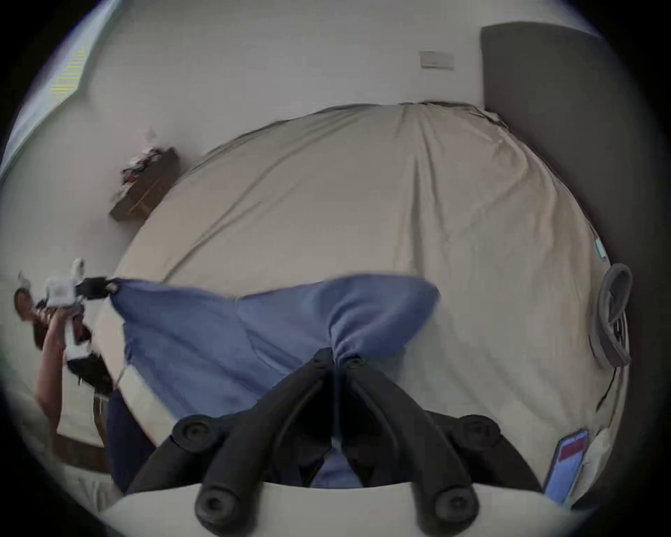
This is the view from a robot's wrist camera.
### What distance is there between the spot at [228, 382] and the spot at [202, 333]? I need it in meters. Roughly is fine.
I'd say 0.09 m.

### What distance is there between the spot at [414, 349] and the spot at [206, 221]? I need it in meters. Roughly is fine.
I'd say 0.62 m.

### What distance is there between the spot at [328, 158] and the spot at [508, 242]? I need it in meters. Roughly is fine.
I'd say 0.49 m.

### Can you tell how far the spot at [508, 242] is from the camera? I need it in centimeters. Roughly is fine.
It's roughly 25 cm from the lens.

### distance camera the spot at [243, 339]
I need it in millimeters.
Its depth is about 243 mm.

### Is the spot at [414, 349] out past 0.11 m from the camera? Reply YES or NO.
YES

